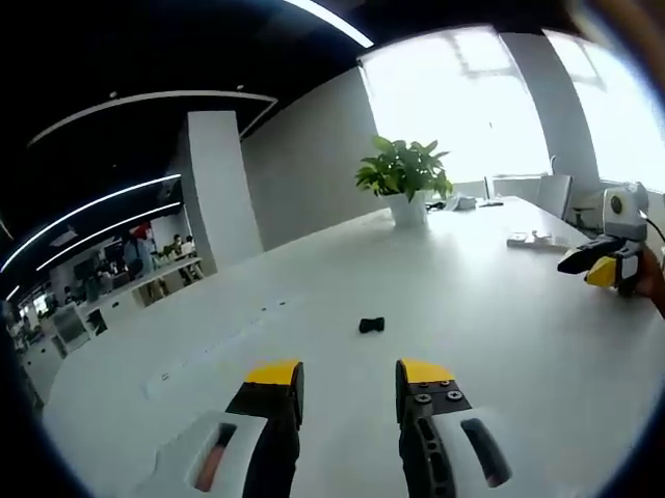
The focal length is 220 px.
**Question:** Checking: how far is the spot at (327, 189) from my camera right now?
**Answer:** around 2.63 m

**Question:** Checking: how far is the spot at (204, 210) from my camera right now?
**Answer:** around 2.09 m

**Question:** Checking: how far is the spot at (207, 384) from my camera right now?
**Answer:** around 0.18 m

